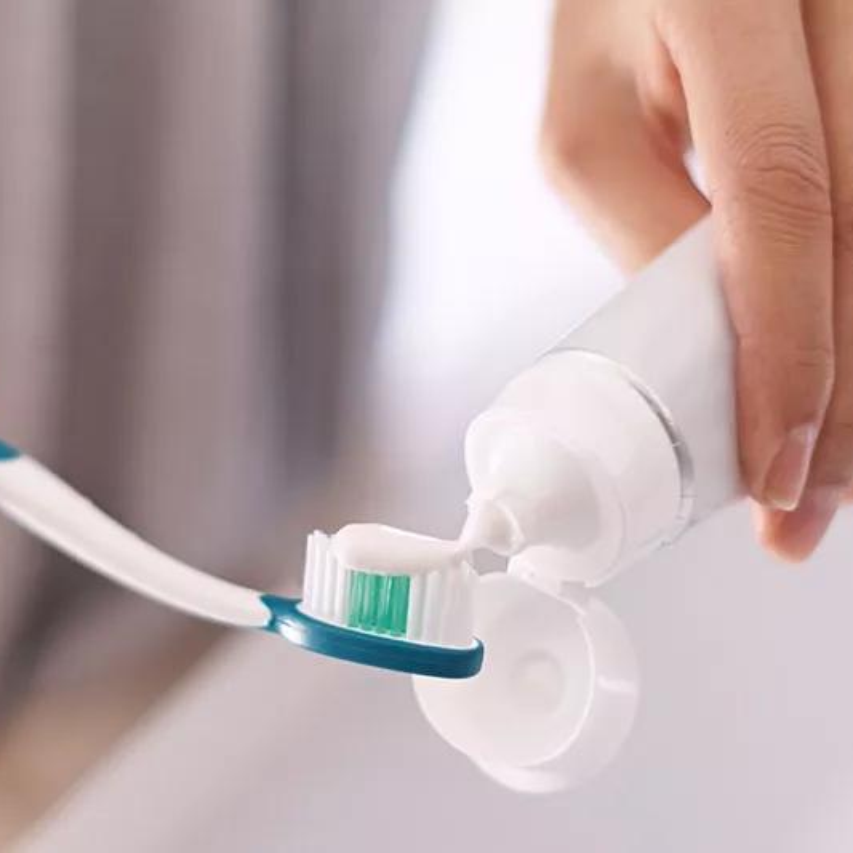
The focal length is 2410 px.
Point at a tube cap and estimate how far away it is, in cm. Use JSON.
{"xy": [538, 688], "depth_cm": 37.0}
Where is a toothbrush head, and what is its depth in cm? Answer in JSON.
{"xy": [384, 602], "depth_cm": 34.3}
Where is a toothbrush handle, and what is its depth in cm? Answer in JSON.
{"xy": [52, 509], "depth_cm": 39.7}
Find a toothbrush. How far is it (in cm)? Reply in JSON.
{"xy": [188, 583], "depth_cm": 37.9}
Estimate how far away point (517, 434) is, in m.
0.34
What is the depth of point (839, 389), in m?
0.37
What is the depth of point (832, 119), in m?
0.38
